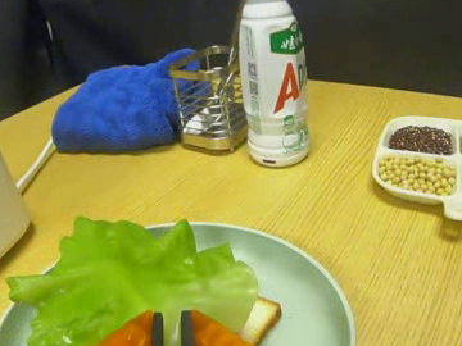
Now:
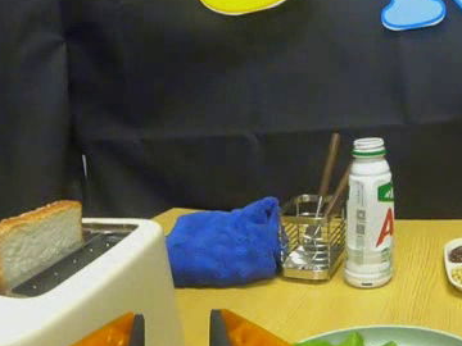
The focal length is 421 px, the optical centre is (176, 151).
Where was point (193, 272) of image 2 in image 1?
[83, 135]
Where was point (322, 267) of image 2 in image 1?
[222, 134]
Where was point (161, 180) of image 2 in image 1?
[105, 37]
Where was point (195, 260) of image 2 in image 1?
[86, 122]
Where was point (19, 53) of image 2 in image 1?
out of view
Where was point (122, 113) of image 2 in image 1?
out of view
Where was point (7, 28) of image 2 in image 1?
out of view
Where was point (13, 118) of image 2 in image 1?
out of view
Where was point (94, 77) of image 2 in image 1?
out of view
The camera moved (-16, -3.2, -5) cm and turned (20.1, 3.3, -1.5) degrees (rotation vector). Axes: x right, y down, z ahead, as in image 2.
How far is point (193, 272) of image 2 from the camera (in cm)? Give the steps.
In image 1: (83, 135)
Lens distortion: too large to triangulate
Depth: about 50.9 cm
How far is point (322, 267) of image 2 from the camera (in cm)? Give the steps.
In image 1: (222, 134)
Lens distortion: too large to triangulate
Depth: about 48.4 cm
